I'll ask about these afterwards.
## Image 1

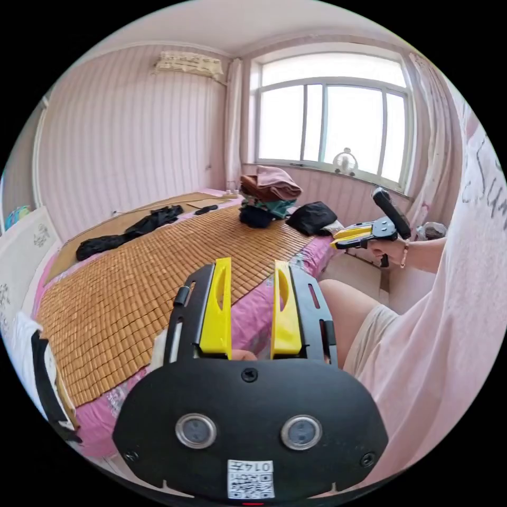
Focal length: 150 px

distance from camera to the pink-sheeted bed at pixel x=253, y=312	507 millimetres
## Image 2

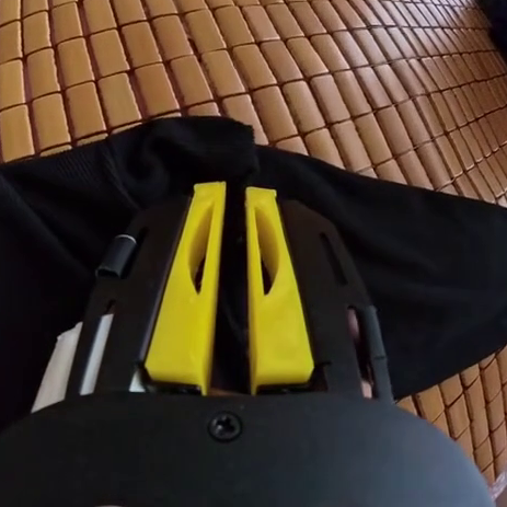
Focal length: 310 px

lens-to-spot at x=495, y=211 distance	276 millimetres
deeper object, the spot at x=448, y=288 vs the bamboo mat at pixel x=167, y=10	the spot at x=448, y=288
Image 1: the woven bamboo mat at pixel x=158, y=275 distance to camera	628 millimetres
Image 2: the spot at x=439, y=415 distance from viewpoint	240 millimetres
